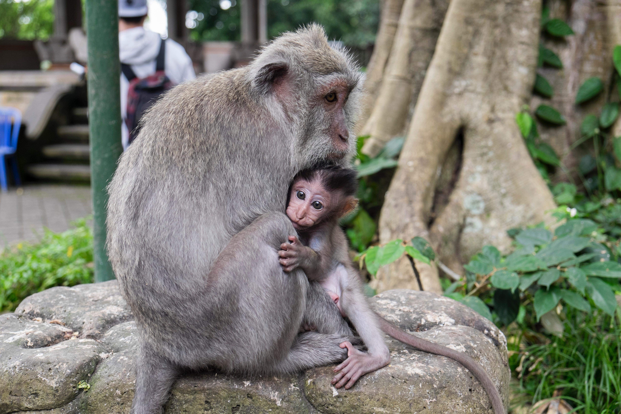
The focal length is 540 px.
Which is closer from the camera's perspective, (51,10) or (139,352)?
(139,352)

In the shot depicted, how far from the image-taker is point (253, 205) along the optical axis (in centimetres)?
228

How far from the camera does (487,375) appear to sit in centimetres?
227

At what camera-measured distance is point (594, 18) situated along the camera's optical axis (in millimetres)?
5188

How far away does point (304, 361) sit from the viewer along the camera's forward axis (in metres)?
2.34

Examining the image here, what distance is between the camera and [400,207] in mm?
4367

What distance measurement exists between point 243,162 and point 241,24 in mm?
16194

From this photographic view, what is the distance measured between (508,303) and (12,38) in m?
16.2

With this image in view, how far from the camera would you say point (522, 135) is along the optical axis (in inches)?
185

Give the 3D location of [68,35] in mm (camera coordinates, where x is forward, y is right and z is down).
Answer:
(13195, -5888, -4173)

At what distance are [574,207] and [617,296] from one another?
1050mm

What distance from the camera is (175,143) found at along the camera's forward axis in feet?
7.31

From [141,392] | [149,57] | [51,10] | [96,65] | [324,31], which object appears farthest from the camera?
[51,10]

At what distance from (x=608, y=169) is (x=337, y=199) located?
11.5 ft

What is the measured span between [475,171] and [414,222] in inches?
34.2

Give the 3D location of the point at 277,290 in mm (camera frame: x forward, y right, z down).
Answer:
(2189, -132, 336)

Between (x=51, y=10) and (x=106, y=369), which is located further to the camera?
(x=51, y=10)

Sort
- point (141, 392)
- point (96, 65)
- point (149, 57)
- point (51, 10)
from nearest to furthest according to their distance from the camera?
point (141, 392) < point (96, 65) < point (149, 57) < point (51, 10)

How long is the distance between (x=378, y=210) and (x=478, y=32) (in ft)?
6.02

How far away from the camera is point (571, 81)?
5.24 metres

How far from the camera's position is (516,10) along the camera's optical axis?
4793mm

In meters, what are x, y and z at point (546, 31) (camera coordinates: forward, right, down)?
(5.20, 2.26, -1.68)

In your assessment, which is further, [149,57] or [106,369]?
[149,57]
